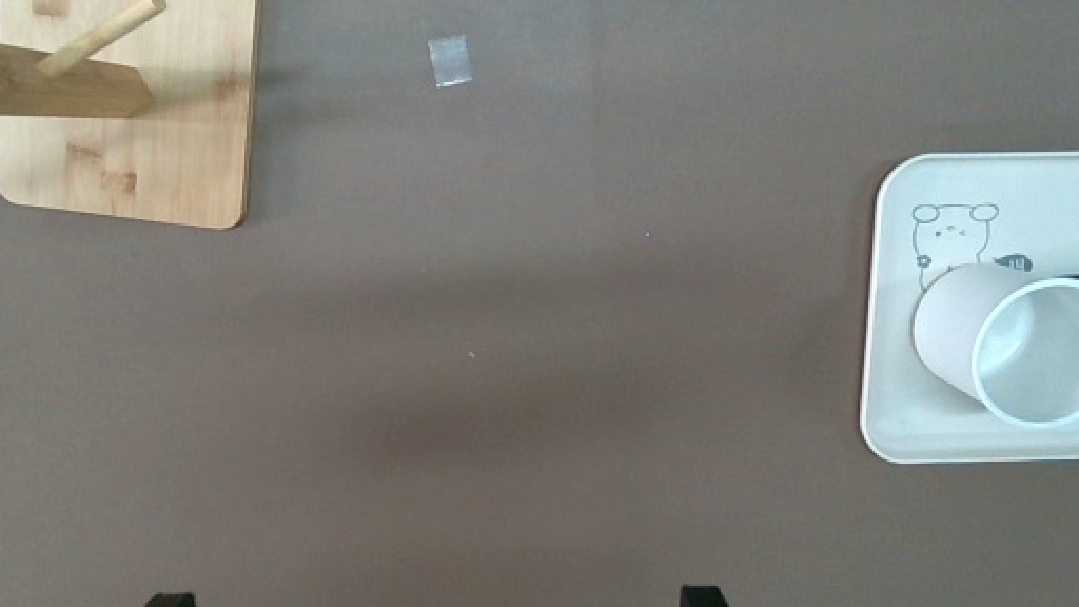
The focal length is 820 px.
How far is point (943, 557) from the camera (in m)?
0.606
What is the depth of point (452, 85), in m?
0.532
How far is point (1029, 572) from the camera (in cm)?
61.0
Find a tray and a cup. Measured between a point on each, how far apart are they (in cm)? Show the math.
Tray: pixel (1052, 216), depth ≈ 55.6 cm
Cup: pixel (1033, 348), depth ≈ 56.9 cm
Gap in the image plane ≈ 9.2 cm
Depth gap = 56.9 - 55.6 = 1.3 cm
Distance = √(gap in the image plane² + depth gap²) = √(9.2² + 1.3²) = 9.3 cm
